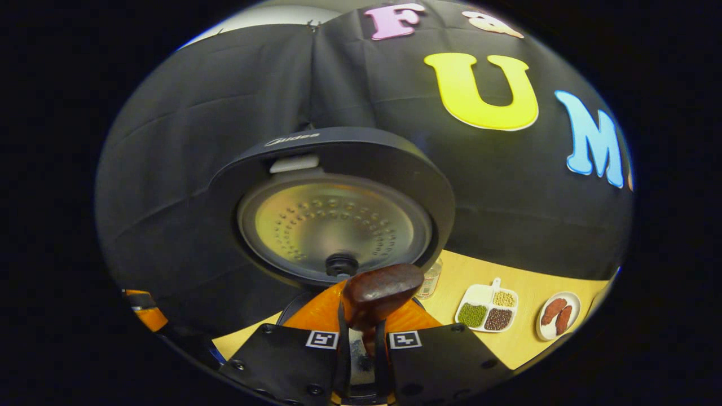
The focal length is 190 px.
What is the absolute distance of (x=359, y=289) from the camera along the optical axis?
7.1 centimetres

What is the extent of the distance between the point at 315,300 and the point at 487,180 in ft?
1.867

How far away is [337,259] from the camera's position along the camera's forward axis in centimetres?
18.5

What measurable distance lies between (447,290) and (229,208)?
484mm

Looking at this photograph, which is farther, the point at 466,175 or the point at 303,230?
the point at 466,175

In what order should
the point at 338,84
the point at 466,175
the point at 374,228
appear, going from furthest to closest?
1. the point at 338,84
2. the point at 466,175
3. the point at 374,228

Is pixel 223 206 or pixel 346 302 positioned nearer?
pixel 346 302

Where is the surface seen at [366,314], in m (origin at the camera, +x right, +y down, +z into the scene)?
(0.002, 0.058, 0.072)

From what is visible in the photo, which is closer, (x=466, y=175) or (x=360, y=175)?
(x=360, y=175)

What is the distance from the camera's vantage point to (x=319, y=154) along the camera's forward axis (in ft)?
0.293

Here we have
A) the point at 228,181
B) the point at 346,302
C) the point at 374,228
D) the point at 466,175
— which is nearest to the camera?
the point at 346,302

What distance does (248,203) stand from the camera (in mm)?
126

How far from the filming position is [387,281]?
74 mm

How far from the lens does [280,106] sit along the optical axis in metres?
0.778

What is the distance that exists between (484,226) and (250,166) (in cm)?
67.7

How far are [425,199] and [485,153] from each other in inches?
18.08

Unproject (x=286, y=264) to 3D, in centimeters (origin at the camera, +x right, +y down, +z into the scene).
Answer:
(-9.4, 8.2, 20.0)

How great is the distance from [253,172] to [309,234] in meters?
0.089

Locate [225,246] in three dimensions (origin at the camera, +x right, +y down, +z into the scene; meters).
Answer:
(-0.670, 0.221, 0.680)

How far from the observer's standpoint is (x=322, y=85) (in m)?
0.747

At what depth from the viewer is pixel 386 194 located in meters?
0.120

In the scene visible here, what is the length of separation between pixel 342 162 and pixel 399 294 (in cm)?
7.8

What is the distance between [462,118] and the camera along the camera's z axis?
15.95 inches
